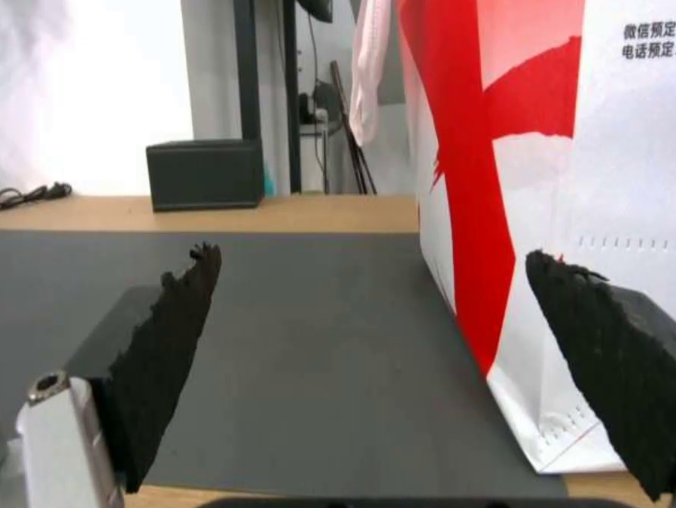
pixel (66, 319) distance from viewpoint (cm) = 35.3
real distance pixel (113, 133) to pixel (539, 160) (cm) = 93.5
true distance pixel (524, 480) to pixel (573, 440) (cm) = 3.4
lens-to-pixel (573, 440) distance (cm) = 21.4
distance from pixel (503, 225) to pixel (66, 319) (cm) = 39.0
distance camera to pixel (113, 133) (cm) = 85.5
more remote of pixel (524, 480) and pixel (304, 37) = pixel (304, 37)
